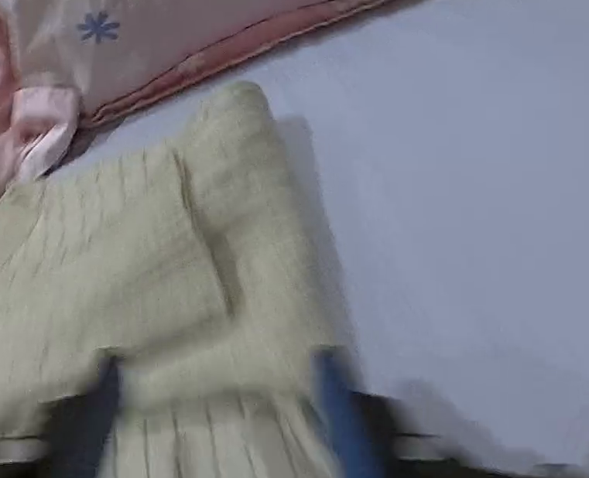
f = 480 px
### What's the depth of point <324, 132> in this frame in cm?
23.7cm

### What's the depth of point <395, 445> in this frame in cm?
8.1cm

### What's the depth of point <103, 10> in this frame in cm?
26.6cm

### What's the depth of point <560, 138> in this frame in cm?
19.0cm

